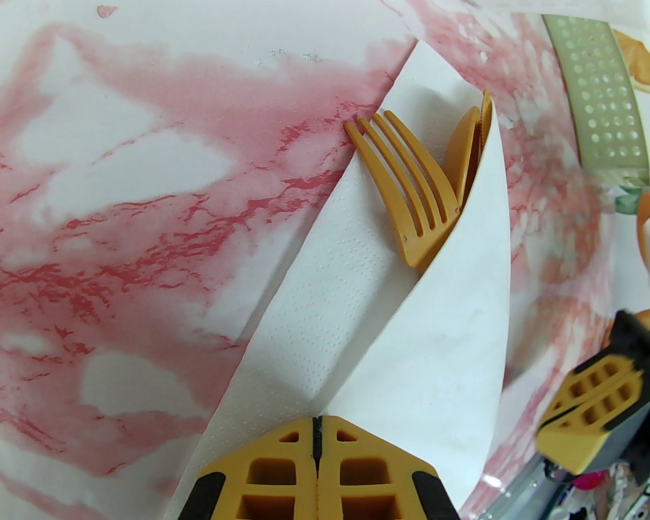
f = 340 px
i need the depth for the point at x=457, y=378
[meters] 0.115
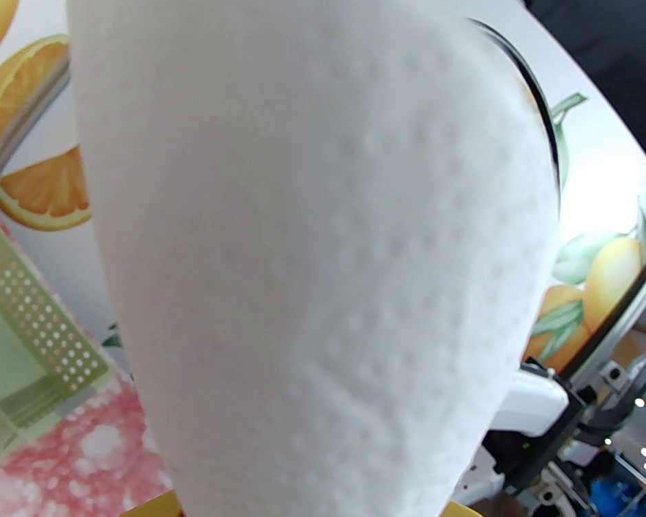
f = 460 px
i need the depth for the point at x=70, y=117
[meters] 0.685
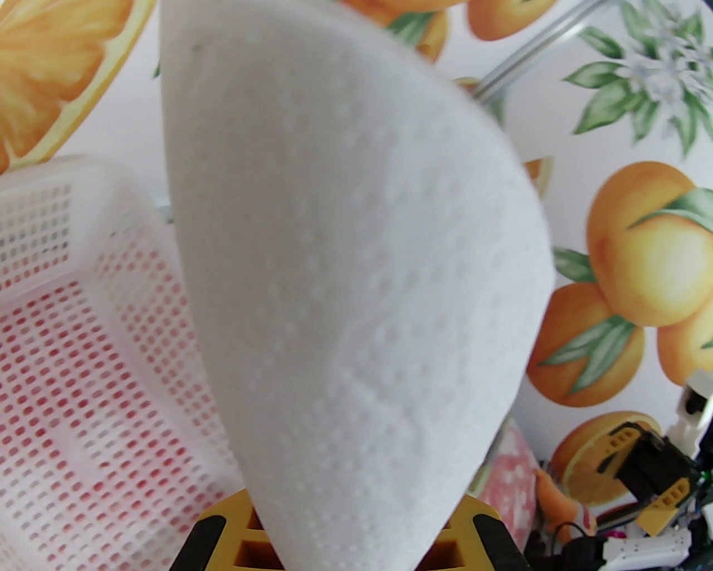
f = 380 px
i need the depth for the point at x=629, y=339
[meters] 0.558
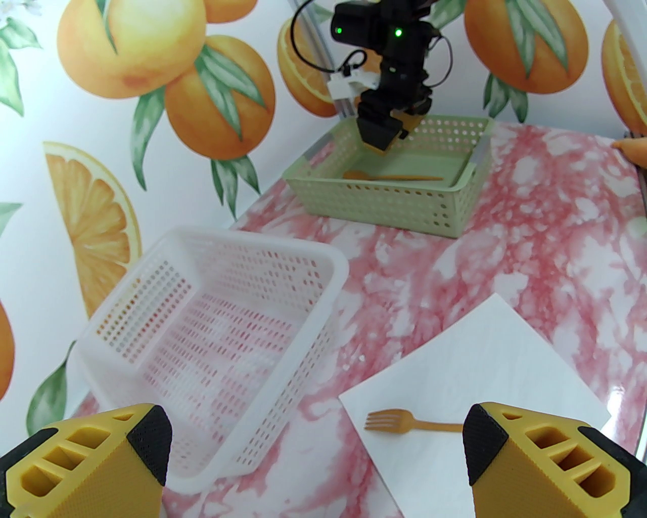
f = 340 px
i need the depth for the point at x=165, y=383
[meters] 0.415
